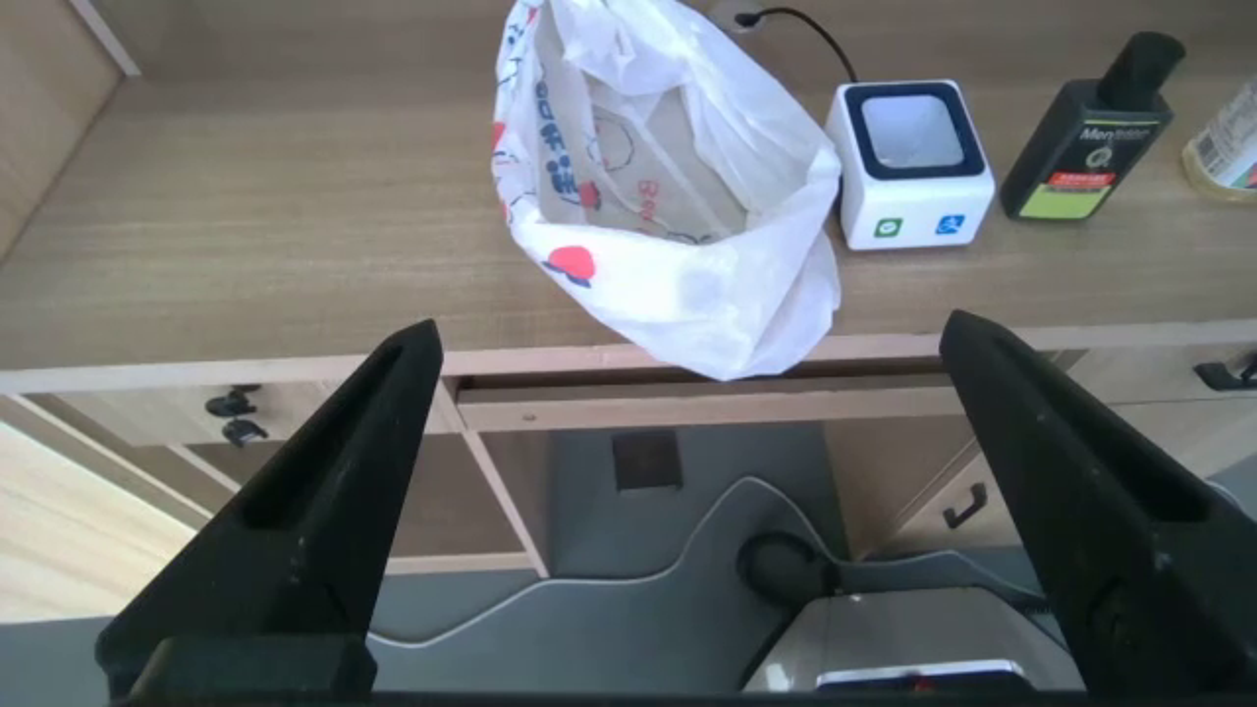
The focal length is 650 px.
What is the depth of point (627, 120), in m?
0.560
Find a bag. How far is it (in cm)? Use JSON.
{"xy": [664, 160], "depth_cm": 53.5}
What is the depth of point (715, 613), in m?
1.018
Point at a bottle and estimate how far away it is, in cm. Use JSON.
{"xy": [1106, 118], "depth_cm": 41.7}
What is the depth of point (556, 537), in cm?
108.5
